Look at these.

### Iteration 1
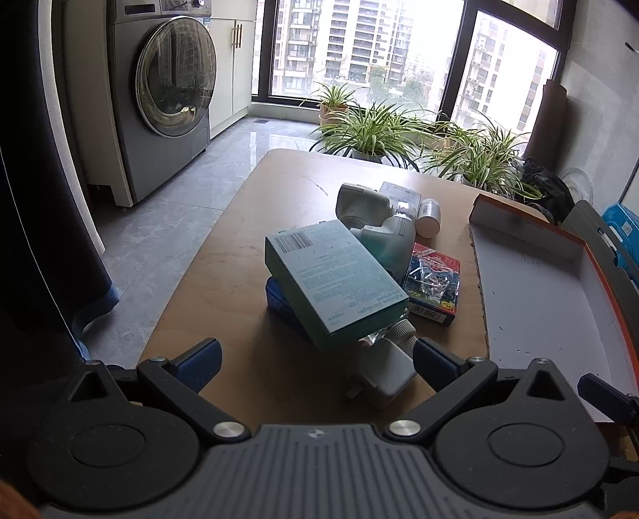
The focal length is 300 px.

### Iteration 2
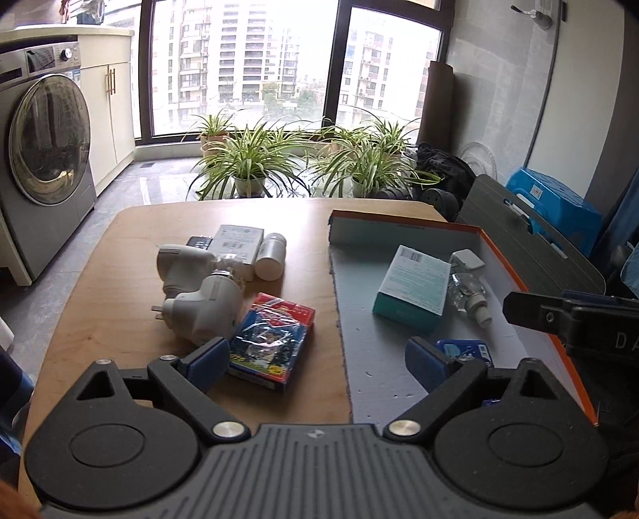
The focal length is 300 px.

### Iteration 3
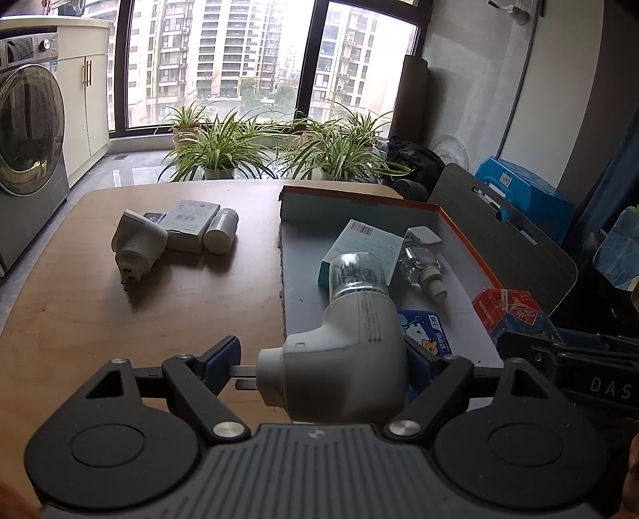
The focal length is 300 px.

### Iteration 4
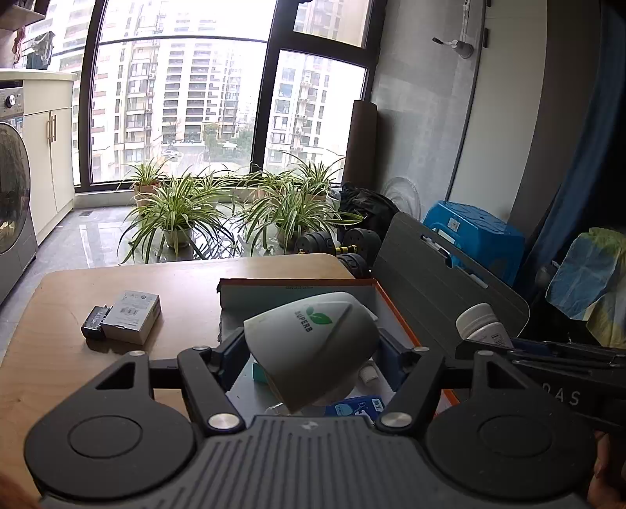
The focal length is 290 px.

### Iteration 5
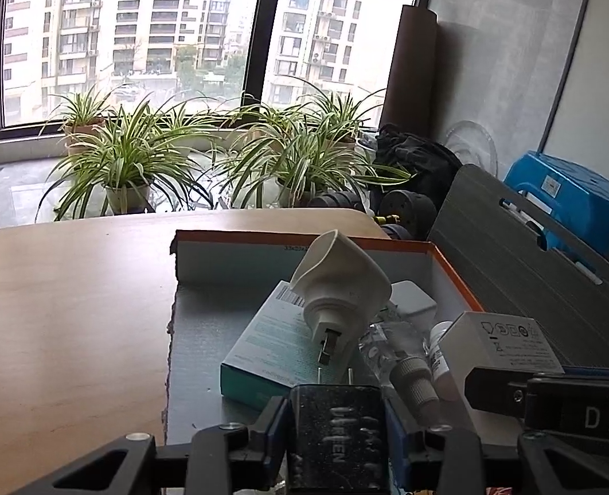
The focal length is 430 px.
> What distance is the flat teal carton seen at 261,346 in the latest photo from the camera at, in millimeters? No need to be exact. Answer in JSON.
{"result_mm": 253}
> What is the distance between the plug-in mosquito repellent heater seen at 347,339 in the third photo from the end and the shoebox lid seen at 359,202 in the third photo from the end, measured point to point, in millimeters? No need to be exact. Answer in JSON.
{"result_mm": 298}
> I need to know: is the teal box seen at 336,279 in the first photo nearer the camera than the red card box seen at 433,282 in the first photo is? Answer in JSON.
{"result": true}
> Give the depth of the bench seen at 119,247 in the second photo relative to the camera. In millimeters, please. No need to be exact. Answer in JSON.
{"result_mm": 346}
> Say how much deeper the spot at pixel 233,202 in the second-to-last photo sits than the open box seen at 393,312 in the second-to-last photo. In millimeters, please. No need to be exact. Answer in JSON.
{"result_mm": 1029}
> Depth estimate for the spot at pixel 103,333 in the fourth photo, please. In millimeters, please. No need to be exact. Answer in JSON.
{"result_mm": 287}
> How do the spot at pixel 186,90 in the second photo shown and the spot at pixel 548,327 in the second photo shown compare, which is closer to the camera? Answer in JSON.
{"result": "spot at pixel 548,327 in the second photo shown"}
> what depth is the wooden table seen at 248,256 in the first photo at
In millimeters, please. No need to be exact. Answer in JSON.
{"result_mm": 306}
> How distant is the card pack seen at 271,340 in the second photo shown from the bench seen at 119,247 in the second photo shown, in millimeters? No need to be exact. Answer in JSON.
{"result_mm": 273}
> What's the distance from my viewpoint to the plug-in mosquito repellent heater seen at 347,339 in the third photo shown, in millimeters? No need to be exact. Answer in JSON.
{"result_mm": 113}
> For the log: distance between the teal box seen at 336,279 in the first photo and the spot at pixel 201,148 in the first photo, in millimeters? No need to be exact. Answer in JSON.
{"result_mm": 1323}
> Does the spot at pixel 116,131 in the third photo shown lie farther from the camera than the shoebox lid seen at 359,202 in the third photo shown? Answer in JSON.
{"result": true}
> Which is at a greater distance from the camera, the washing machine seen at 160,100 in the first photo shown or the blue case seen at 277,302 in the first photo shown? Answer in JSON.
{"result": "washing machine"}
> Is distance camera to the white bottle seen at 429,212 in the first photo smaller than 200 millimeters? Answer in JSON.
{"result": false}
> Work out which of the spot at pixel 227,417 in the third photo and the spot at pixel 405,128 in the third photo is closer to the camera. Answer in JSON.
{"result": "spot at pixel 227,417 in the third photo"}
